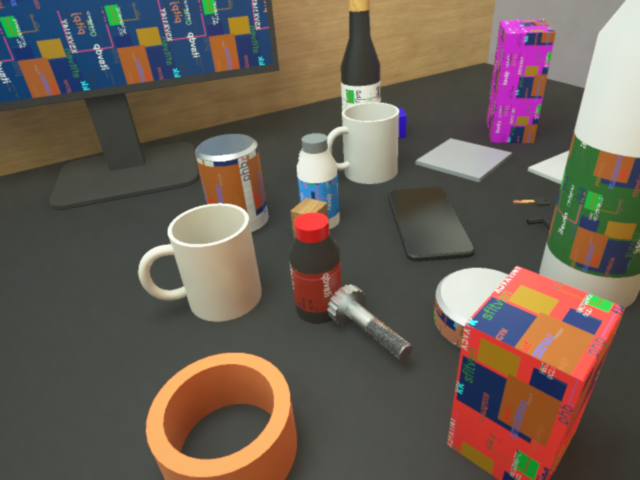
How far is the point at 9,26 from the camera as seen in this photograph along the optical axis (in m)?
0.610

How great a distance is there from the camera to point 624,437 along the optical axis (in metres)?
0.332

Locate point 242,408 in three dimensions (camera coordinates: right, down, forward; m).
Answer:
(-0.062, 0.136, 0.375)

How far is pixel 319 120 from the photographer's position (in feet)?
2.992

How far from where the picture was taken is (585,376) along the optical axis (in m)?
0.232

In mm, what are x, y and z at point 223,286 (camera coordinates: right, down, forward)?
(-91, 44, 438)

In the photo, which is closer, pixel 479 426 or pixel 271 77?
pixel 479 426

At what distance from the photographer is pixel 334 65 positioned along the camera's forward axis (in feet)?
3.242

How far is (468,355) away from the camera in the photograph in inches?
10.95

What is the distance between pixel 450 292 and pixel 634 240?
157mm

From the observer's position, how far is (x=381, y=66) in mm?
1043

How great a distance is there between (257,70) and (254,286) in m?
0.409

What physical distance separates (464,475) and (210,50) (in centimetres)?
63.8

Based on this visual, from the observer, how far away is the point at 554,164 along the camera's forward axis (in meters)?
0.677

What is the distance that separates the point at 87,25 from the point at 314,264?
49.7 centimetres

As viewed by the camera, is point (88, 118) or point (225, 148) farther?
point (88, 118)

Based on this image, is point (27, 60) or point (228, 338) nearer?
point (228, 338)
